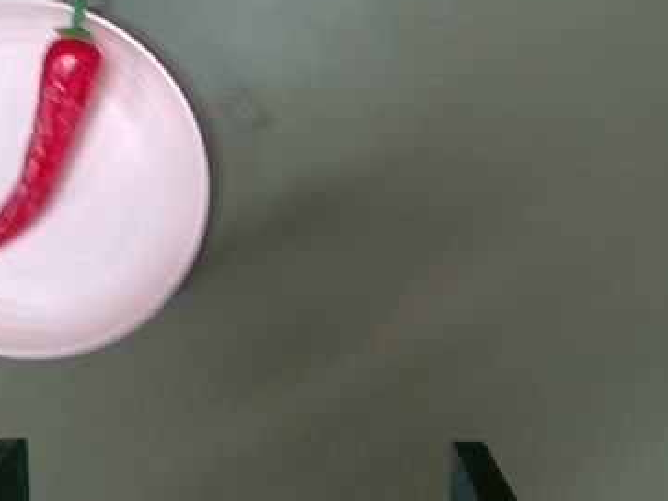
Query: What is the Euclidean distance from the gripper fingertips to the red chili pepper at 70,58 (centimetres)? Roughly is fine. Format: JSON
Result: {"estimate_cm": 26}
